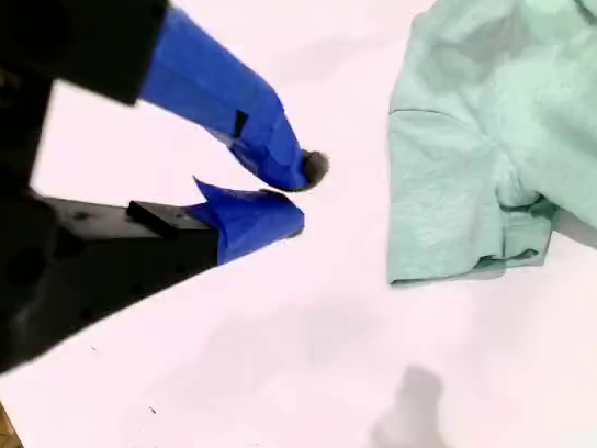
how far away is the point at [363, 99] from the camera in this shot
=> 23.1 centimetres.
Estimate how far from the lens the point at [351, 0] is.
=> 26.1 centimetres.
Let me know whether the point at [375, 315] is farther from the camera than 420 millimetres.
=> No.
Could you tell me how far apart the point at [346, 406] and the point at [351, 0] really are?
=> 22.6 centimetres.
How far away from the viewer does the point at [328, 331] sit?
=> 19.9 centimetres.
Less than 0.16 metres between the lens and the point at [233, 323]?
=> No.
